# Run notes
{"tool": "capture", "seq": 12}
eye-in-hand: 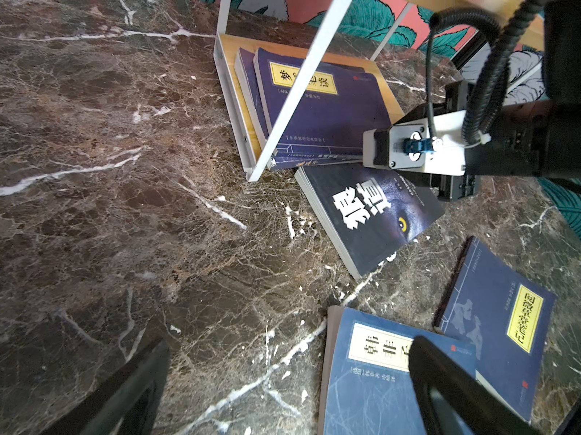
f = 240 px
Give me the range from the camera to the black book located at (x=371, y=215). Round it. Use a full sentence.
From where the picture was taken, the black book located at (x=371, y=215) is about 32 cm away.

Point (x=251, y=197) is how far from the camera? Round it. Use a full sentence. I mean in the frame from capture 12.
Along the camera's viewing axis, point (x=251, y=197) is 29 cm out.

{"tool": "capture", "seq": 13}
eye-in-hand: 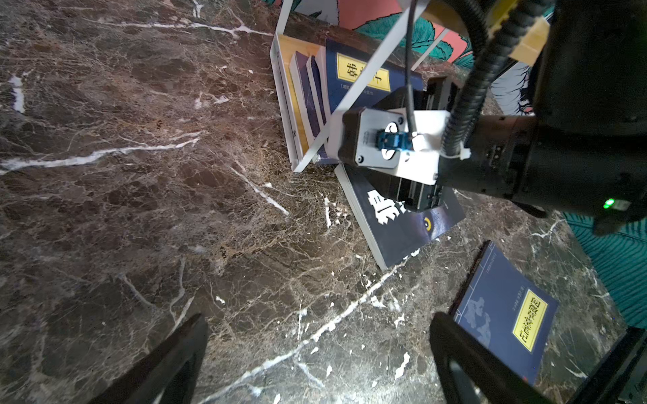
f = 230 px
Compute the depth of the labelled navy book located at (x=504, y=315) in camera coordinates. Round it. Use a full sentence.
Relative to the camera, the labelled navy book located at (x=504, y=315) sits at a depth of 34 cm.

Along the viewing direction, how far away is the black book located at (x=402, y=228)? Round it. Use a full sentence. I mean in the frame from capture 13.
The distance from the camera to the black book located at (x=402, y=228) is 32 cm.

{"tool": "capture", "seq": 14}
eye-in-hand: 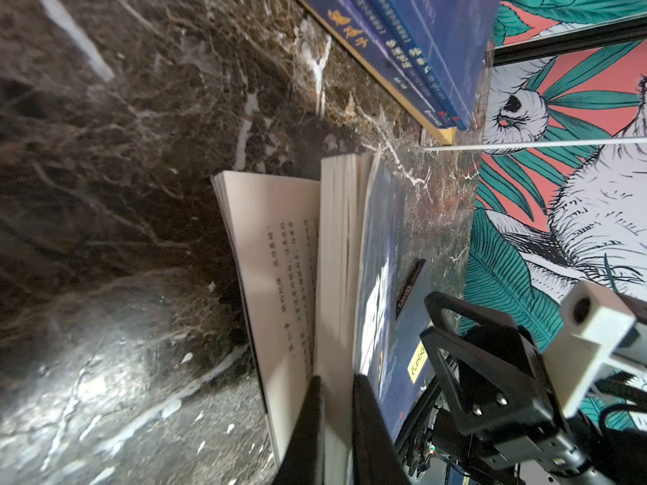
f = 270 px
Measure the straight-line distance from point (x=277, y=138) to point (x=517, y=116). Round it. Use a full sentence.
Measured point to point, point (x=277, y=138) and point (x=517, y=116) are 77 cm apart.

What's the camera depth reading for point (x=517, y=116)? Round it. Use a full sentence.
In camera coordinates, point (x=517, y=116) has a depth of 66 cm.

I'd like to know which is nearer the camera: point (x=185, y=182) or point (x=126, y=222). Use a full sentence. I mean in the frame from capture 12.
The nearer to the camera, of point (x=185, y=182) and point (x=126, y=222), is point (x=126, y=222).

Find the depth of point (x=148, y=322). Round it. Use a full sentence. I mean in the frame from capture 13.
From where the picture was taken, point (x=148, y=322) is about 19 cm away.

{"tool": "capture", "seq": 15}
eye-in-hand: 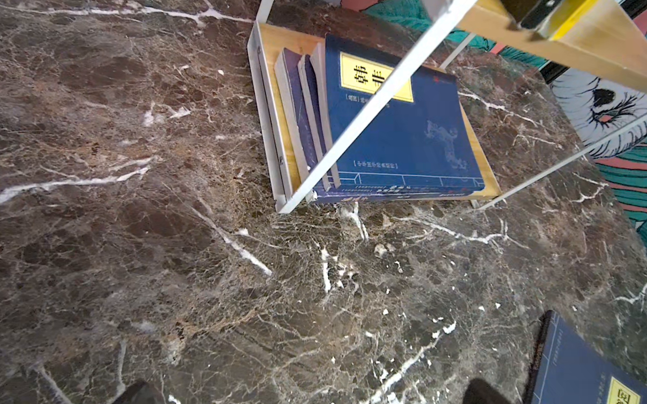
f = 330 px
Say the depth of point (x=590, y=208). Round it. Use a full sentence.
Seen from the camera, point (x=590, y=208) lies at a depth of 60 cm.

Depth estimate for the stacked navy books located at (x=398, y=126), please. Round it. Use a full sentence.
In this image, the depth of the stacked navy books located at (x=398, y=126) is roughly 32 cm.

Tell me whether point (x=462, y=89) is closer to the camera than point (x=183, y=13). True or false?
False.

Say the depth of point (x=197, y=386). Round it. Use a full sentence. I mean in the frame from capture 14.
Point (x=197, y=386) appears at a camera distance of 14 cm.

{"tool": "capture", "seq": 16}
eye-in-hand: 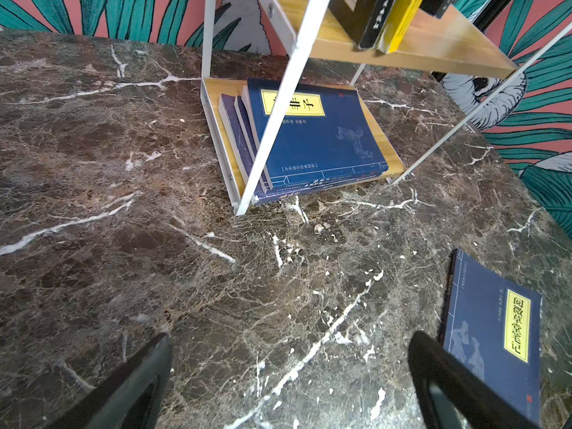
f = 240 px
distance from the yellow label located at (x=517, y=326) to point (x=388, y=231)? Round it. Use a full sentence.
The distance from the yellow label located at (x=517, y=326) to point (x=388, y=231) is 22 cm.

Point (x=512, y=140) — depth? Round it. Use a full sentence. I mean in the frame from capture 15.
The depth of point (x=512, y=140) is 58 cm.

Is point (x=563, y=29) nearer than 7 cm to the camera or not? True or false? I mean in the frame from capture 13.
False.

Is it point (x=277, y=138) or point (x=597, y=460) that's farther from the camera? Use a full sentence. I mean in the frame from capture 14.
Of the two, point (x=277, y=138) and point (x=597, y=460), the farther is point (x=597, y=460).

